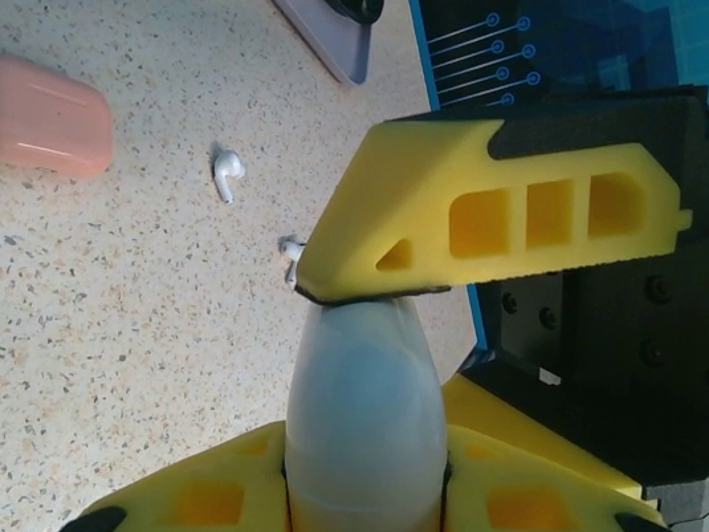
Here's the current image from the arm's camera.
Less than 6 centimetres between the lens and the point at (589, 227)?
no

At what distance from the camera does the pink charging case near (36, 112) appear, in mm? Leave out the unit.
213

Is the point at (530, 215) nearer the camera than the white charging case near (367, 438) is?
no

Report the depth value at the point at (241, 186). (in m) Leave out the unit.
0.348

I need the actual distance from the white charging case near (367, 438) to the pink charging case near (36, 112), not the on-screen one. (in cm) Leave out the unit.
22.0

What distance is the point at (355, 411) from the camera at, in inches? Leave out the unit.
2.4

